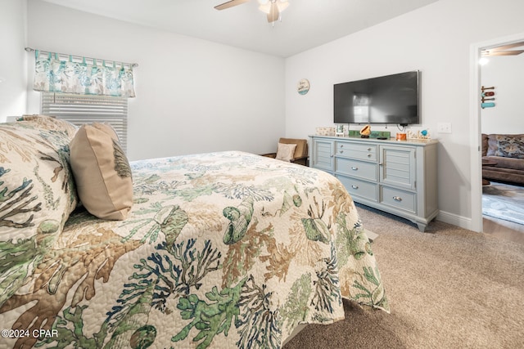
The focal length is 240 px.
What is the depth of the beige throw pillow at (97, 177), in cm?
86.1
